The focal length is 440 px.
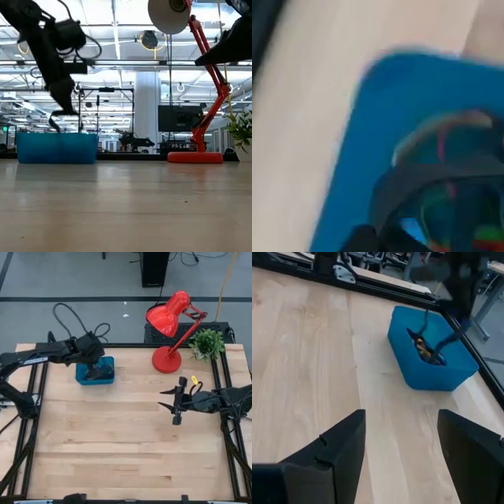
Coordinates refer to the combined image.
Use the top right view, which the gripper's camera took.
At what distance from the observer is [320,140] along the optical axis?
25.1 centimetres

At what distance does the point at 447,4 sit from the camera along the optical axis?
0.251 metres

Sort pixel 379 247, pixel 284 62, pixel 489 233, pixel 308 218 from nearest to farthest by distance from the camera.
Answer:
pixel 379 247, pixel 489 233, pixel 308 218, pixel 284 62

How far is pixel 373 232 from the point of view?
10.0cm

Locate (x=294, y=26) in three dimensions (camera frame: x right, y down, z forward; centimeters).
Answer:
(-5.1, -6.0, 27.1)

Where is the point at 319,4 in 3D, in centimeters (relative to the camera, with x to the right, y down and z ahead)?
(-3.6, -7.3, 27.0)

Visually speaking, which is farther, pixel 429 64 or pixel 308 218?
pixel 308 218

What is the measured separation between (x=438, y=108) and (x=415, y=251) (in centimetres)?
11.1

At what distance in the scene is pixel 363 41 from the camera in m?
0.258

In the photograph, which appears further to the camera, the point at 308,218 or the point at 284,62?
the point at 284,62

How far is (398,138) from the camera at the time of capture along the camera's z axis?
0.649 feet

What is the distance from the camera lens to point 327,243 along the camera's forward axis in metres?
0.178

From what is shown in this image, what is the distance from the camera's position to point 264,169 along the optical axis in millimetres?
255

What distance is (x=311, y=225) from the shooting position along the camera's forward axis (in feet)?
0.792

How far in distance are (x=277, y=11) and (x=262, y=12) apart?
1.3cm

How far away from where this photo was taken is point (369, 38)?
0.258 meters

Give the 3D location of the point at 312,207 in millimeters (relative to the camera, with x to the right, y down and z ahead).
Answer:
(-37, 46, 243)

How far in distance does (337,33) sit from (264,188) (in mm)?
100

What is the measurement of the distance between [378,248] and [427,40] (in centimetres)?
17.7

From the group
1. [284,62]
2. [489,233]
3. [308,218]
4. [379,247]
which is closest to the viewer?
[379,247]

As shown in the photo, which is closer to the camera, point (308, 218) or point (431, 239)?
point (431, 239)

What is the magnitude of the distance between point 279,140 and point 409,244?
177mm

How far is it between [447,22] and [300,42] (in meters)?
0.086
